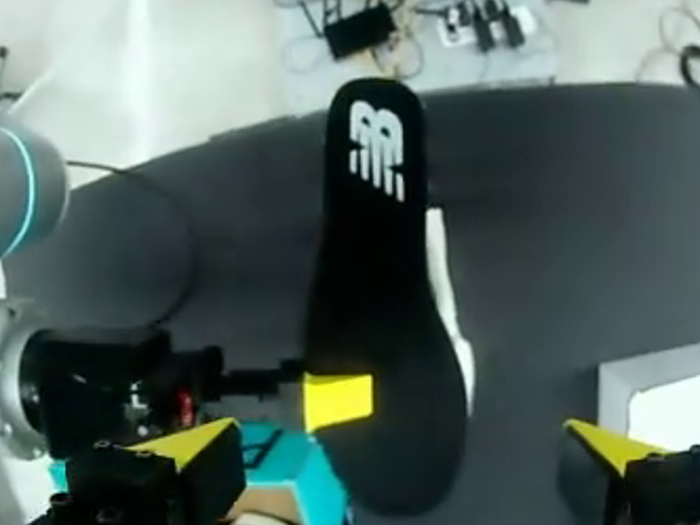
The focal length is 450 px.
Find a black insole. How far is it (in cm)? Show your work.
Pixel: (372, 323)
Endpoints: (308, 308), (431, 290)
Span in pixels = sqrt((431 - 308)^2 + (308 - 290)^2) = 124 px
True span ≈ 6.5 cm
Distance from the camera = focal length * true span / span in pixels = 450 * 6.5 / 124 = 23.6 cm
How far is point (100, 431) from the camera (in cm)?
16.2
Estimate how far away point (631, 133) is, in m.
0.512
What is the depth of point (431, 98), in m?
0.523
